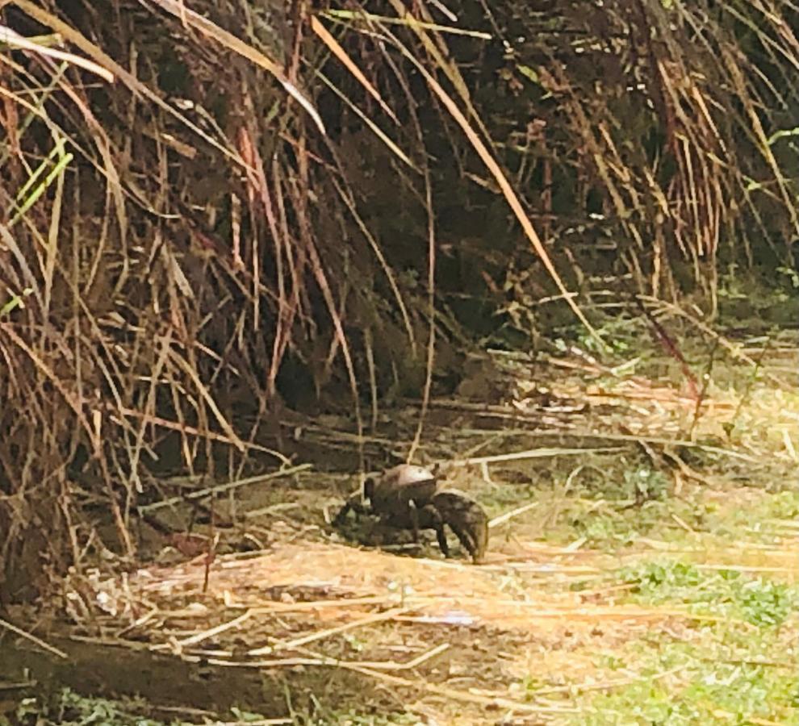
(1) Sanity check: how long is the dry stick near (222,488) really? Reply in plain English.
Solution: The estimated length of the dry stick near (222,488) is 0.17 m.
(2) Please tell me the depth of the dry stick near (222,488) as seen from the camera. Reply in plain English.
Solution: In this image, the depth of the dry stick near (222,488) is roughly 2.32 m.
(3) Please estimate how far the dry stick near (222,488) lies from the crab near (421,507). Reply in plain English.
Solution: A string stretched from the dry stick near (222,488) to the crab near (421,507) would measure 0.20 m.
